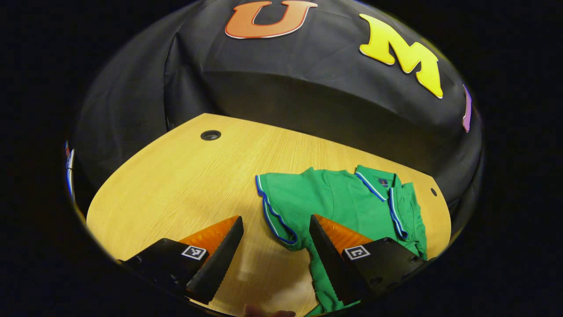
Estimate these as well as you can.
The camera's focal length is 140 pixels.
Operator: What's farther from the viewpoint: the surface at column 371, row 170 or the light wooden table at column 176, row 176? Use a full sentence.
Robot: Comparing the surface at column 371, row 170 with the light wooden table at column 176, row 176, the object at greater depth is the surface at column 371, row 170.
Operator: The surface at column 342, row 195 and the surface at column 214, row 94: which of them is farther from the lens? Use a full sentence.
Robot: Out of the surface at column 342, row 195 and the surface at column 214, row 94, the one further from the camera is the surface at column 214, row 94.
Operator: How far do you reckon the surface at column 180, row 228 is from the surface at column 260, row 155, in metres? Use a full sentence.
Robot: In the real scene, the surface at column 180, row 228 and the surface at column 260, row 155 are separated by 0.225 metres, point to point.
Operator: Which is farther from the spot the photo was taken from, the surface at column 180, row 228 or the surface at column 260, row 155? Use a full sentence.
Robot: Checking the surface at column 180, row 228 against the surface at column 260, row 155, the farther from the camera turns out to be the surface at column 260, row 155.
Operator: What distance separates the surface at column 194, row 171 from the light wooden table at column 176, row 176, in metres? Use a full sentence.
Robot: Measured in 3D, the distance from the surface at column 194, row 171 to the light wooden table at column 176, row 176 is 0.038 metres.
Operator: distance from camera to the surface at column 194, row 171, in metres? Use a full sentence.
Robot: From the viewpoint of this photo, the surface at column 194, row 171 is 0.224 metres away.
Operator: Give the 3D distance separating the surface at column 338, row 164 and the surface at column 342, row 195. (Unit: metres) Use a full sentence.
Robot: A string stretched from the surface at column 338, row 164 to the surface at column 342, row 195 would measure 0.114 metres.
Operator: Check whether the distance from the camera to the surface at column 338, row 164 is below 0.8 metres.
Robot: yes
